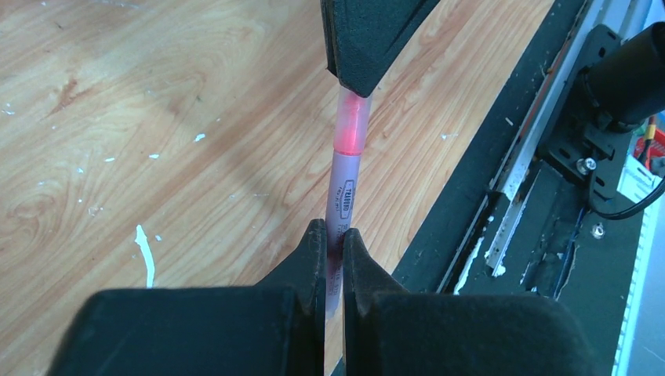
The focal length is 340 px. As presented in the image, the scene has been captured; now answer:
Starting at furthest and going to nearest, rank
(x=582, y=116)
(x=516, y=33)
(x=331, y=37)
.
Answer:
(x=516, y=33), (x=582, y=116), (x=331, y=37)

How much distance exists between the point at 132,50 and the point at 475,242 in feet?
0.810

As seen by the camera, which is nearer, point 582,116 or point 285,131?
point 285,131

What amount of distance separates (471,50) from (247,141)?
207 mm

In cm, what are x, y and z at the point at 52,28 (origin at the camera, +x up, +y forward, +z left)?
(9.3, 19.1, 16.3)

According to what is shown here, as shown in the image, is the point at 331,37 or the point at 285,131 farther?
the point at 285,131

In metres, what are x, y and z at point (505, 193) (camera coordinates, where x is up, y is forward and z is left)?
(-0.001, 0.245, -0.121)

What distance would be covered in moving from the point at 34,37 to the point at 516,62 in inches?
13.60

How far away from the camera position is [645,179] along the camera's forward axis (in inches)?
11.54

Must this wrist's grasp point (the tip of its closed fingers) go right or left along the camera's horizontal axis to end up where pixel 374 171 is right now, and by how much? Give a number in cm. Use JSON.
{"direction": "right", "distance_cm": 2.4}

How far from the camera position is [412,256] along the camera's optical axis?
0.748 feet

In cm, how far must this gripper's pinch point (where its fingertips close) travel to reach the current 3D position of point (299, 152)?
7.6

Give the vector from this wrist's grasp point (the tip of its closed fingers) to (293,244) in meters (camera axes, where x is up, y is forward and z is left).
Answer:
(-0.011, 0.040, 0.024)

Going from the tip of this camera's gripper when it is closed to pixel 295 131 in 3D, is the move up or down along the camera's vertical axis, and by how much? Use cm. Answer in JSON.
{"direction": "up", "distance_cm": 5.6}

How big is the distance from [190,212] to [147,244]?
0.025 m

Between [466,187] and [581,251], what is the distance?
0.296ft

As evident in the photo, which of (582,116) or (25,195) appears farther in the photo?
(582,116)

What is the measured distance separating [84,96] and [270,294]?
0.679 feet

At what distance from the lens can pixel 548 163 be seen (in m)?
0.267

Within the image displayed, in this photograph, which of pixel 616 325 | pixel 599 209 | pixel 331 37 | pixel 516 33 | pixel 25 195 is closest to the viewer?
pixel 331 37

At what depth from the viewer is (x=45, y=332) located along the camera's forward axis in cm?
14.6

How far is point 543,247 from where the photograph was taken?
0.238 metres

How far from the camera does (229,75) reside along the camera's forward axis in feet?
0.698

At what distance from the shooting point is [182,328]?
0.032 meters

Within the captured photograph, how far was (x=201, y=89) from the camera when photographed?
0.669 feet

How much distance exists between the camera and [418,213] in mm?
218

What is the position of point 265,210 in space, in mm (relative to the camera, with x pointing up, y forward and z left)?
(-11, 191, 41)
